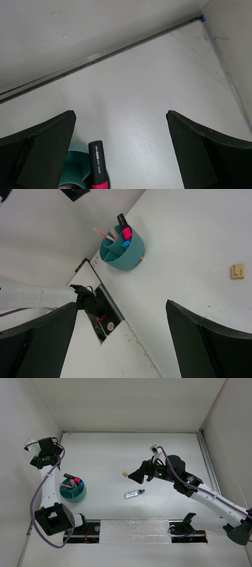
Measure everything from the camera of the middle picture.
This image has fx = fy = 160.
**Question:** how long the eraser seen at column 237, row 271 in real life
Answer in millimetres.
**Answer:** 36 millimetres.

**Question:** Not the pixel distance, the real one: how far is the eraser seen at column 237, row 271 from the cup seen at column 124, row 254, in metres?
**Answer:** About 0.298 metres apart.

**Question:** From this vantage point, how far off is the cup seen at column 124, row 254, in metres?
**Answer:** Maybe 0.479 metres.

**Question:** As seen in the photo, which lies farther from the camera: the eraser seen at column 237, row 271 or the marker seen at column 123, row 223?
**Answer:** The farther one is the marker.

